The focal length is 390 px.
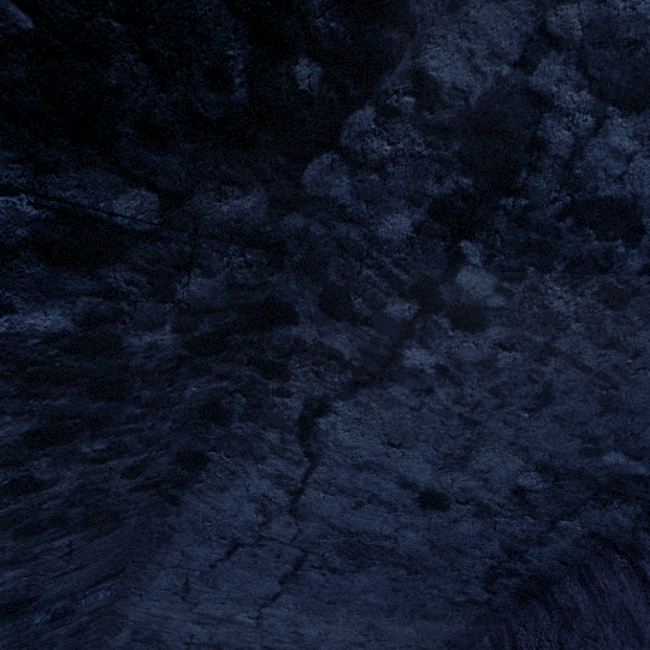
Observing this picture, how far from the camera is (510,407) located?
1.90 m

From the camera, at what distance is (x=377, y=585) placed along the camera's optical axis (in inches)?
97.5

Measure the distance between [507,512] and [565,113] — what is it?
6.45 ft

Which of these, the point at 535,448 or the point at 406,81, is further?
the point at 535,448

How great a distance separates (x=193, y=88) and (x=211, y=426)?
147 centimetres

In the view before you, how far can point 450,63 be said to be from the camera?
1289mm

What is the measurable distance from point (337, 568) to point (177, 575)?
104 centimetres

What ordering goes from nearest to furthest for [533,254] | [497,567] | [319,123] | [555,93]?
1. [319,123]
2. [555,93]
3. [533,254]
4. [497,567]

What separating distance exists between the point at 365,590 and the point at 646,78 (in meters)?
2.90

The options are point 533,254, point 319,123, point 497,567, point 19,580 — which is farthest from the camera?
point 497,567

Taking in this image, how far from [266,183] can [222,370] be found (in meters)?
0.84

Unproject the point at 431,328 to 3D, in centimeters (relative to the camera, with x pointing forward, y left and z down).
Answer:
(170, -46, 1)

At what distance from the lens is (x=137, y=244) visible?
1.16 meters

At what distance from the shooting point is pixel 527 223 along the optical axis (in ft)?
5.00

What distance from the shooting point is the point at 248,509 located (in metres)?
2.17

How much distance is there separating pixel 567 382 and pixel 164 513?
7.34 feet

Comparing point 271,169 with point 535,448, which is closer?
point 271,169

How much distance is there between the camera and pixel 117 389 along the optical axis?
1.44 m

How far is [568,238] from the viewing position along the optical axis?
156 centimetres

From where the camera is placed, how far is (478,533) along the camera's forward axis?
227cm

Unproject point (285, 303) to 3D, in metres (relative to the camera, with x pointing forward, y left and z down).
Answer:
(1.63, 0.17, -0.09)

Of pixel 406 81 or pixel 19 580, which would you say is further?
pixel 19 580

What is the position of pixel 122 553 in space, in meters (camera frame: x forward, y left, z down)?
(2.29, 1.25, 1.41)
